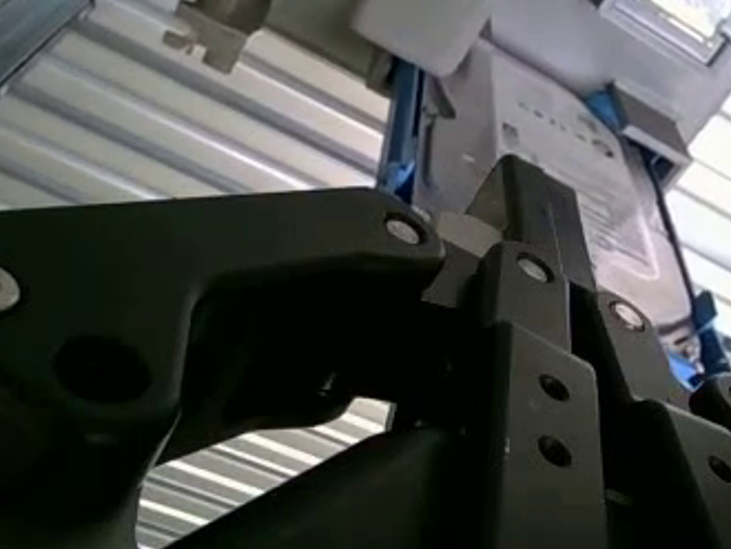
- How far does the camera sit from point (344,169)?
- 39.3 centimeters
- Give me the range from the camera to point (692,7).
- 31.8 centimeters
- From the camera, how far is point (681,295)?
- 26.4 centimeters
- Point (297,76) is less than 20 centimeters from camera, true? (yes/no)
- No
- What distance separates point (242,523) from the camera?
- 7.1 centimeters
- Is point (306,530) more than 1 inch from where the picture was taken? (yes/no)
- Yes
